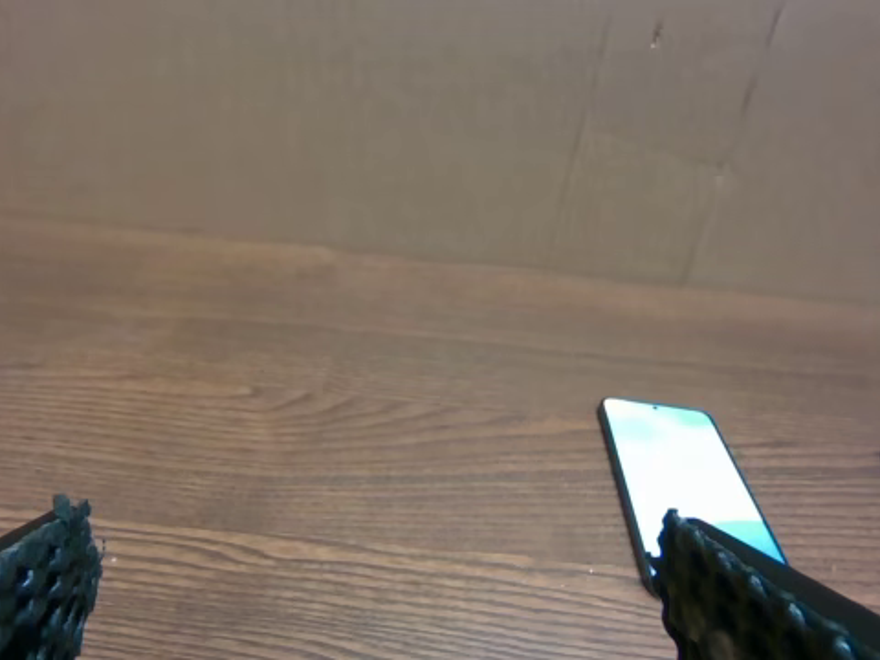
Distance from the fingertips to the phone: 32 cm.
